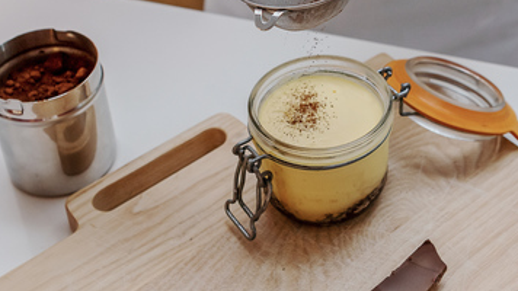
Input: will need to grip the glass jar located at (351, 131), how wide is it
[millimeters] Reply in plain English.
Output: 88 mm, roughly.
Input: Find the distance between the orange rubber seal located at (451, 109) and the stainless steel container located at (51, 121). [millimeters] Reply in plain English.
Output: My estimate is 240 mm.
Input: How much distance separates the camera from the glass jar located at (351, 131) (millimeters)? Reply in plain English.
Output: That's 725 mm.
